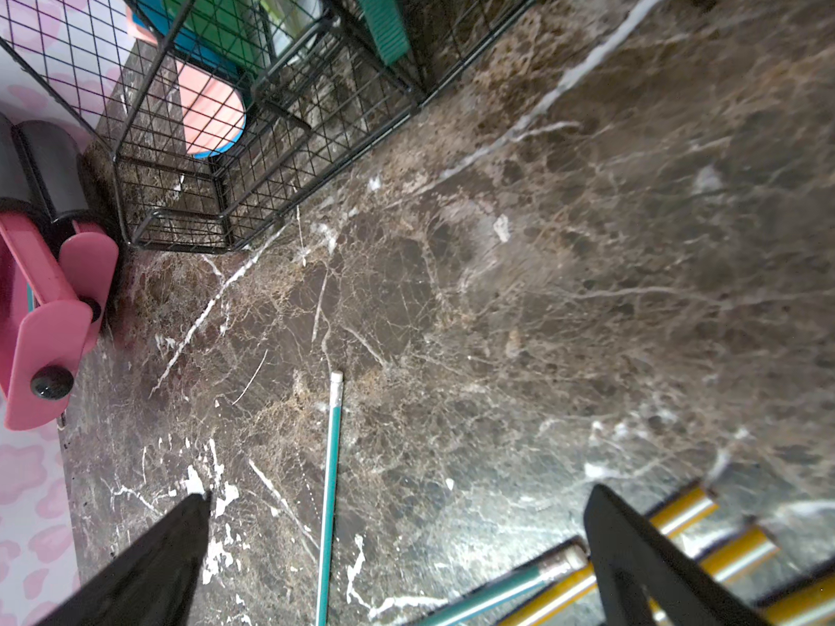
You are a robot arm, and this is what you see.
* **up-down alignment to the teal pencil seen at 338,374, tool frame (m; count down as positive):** 0.039
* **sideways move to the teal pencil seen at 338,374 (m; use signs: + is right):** -0.029
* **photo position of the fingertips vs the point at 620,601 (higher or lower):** higher
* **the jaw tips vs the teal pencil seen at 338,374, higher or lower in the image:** lower
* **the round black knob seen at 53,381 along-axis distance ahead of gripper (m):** 0.203
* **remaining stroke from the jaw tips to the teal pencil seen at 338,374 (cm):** 11.5
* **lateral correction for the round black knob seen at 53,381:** left
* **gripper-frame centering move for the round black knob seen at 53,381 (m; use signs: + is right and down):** (-0.309, 0.111)
